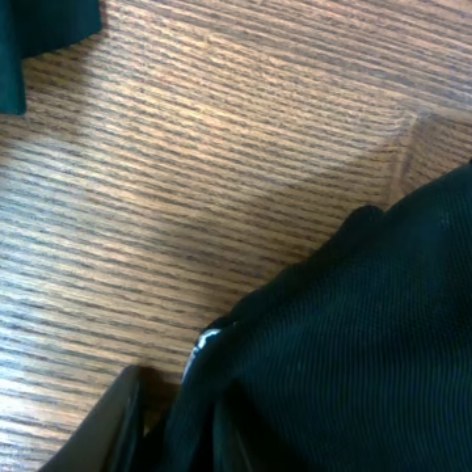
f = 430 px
### Gripper needs to go left or right to reach the dark garment at pixel (407, 359)?
Options: left | right
right

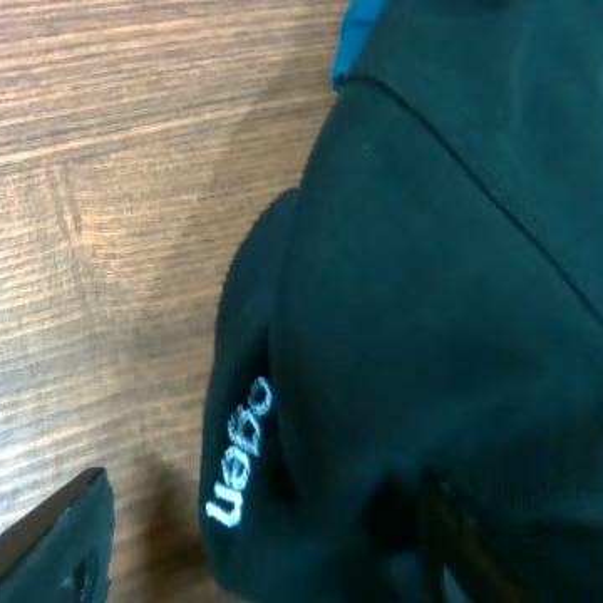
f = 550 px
### Gripper needs to go left or right to reach the dark garment at pixel (511, 304)?
Options: right | left
right

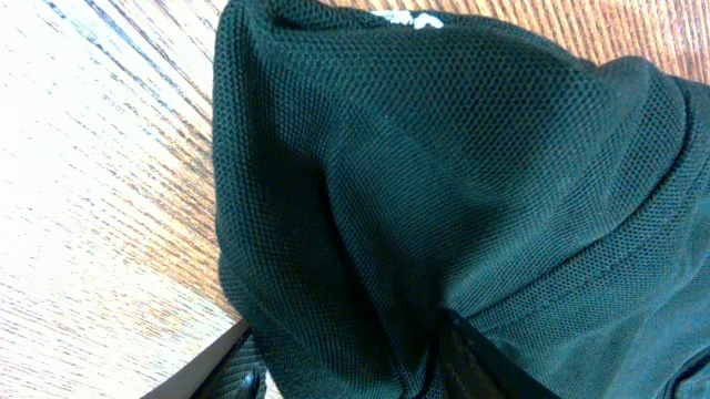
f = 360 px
### Gripper needs to go left or right to reach the dark garment at pixel (462, 172)?
Options: right | left
right

